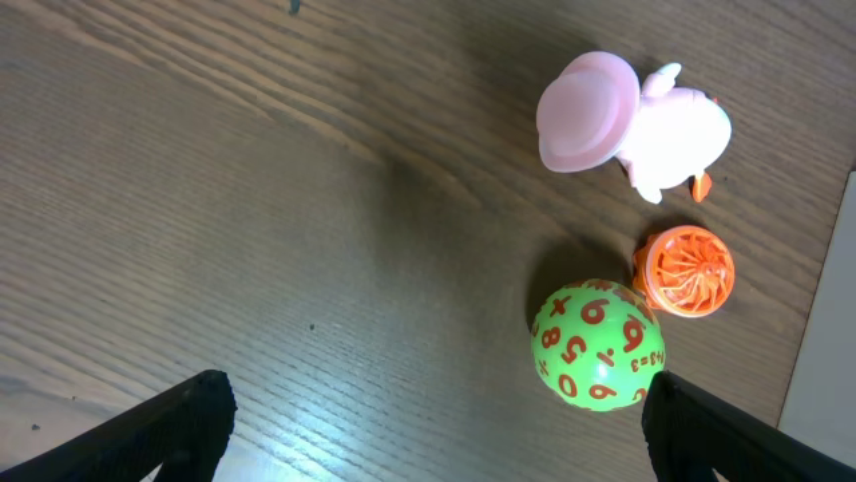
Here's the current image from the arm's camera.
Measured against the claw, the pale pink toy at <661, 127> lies right.
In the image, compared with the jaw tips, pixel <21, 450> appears lower.
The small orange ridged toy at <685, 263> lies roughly 8.2 in from the fingertips.
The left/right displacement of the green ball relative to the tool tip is 3.0 in right.
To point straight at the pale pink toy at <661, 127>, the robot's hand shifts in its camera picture up.
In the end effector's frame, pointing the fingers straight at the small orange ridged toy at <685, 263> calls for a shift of 5.7 in right and 1.8 in down.
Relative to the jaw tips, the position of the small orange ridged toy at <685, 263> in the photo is higher.
